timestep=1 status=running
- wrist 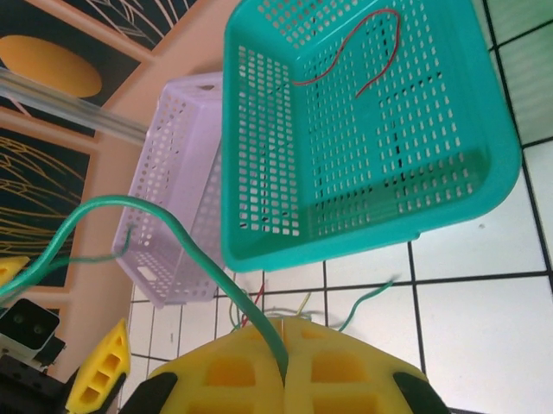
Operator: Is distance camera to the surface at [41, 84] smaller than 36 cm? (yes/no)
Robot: no
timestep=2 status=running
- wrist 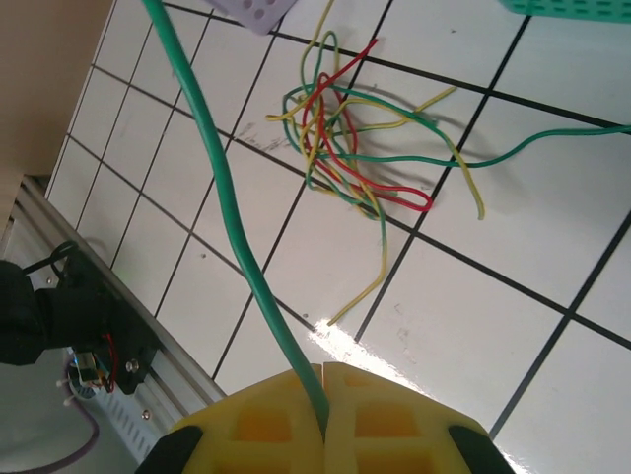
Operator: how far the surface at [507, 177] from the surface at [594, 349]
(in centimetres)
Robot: 10.5 cm
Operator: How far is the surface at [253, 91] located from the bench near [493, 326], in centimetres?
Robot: 27.7 cm
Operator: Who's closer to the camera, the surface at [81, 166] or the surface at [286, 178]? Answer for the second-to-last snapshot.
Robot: the surface at [286, 178]
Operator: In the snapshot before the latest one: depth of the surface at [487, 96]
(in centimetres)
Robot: 19.6 cm
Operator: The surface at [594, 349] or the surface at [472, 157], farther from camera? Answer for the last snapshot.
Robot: the surface at [472, 157]
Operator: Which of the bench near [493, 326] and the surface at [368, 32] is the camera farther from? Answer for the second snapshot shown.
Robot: the surface at [368, 32]
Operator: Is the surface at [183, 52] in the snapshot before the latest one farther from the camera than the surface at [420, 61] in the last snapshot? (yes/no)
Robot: yes
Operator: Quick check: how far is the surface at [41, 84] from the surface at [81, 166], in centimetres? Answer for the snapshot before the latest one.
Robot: 18.8 cm
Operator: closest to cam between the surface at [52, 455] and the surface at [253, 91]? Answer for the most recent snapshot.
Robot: the surface at [253, 91]
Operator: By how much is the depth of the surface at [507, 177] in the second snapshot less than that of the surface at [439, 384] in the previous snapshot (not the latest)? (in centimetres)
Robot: 4.1 cm
